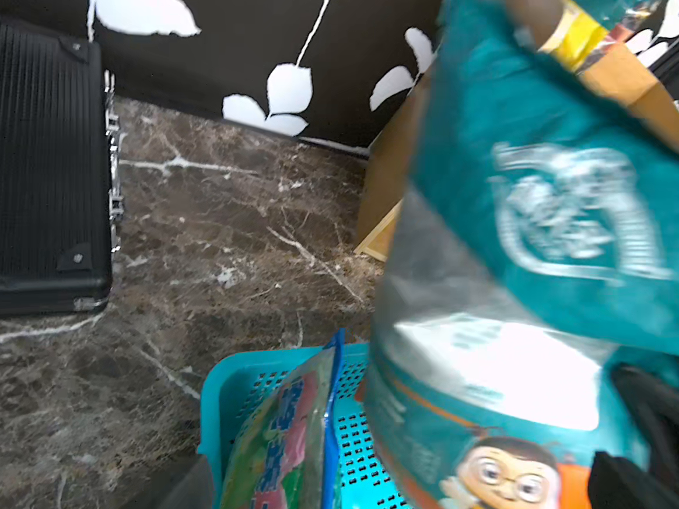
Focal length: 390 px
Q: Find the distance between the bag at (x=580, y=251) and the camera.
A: Roughly 123 millimeters.
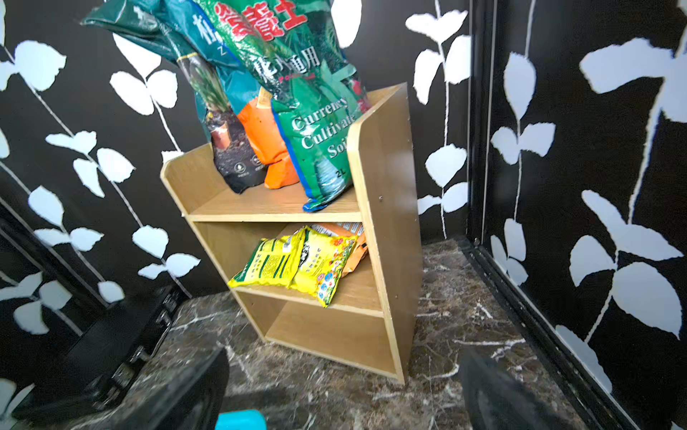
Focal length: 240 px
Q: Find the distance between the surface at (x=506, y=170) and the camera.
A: Roughly 502 millimeters.
